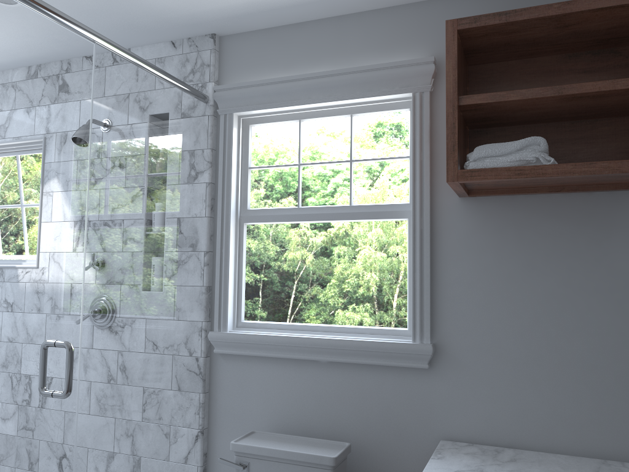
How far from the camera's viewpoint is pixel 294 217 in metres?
2.47

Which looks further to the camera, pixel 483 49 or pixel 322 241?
pixel 322 241

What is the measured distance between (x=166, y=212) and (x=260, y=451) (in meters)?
3.84

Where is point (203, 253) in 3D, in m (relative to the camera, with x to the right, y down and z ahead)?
(-0.52, 0.08, 2.54)

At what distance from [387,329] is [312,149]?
45.6ft

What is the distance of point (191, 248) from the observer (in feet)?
18.2

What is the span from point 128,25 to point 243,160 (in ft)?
2.68

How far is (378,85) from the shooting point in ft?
7.54

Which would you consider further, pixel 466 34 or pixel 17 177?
pixel 17 177

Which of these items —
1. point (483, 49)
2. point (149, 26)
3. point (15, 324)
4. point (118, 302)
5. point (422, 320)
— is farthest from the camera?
point (118, 302)

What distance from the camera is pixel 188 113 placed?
20.6ft

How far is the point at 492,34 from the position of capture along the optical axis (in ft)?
6.22

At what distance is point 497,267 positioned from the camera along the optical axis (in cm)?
210

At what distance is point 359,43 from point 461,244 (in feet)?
3.23

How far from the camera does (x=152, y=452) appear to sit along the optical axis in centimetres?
437

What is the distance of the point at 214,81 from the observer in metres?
2.61

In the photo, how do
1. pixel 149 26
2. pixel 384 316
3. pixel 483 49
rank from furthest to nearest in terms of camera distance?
pixel 384 316, pixel 149 26, pixel 483 49

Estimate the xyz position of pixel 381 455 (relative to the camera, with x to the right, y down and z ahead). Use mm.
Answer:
(272, 887, 2201)

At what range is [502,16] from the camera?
71.4 inches

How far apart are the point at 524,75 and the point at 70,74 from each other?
5.10m

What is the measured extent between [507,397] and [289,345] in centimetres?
89

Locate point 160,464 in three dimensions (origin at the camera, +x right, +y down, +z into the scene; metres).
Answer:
(-1.24, 1.84, 4.39)

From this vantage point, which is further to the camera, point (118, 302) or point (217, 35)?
point (118, 302)
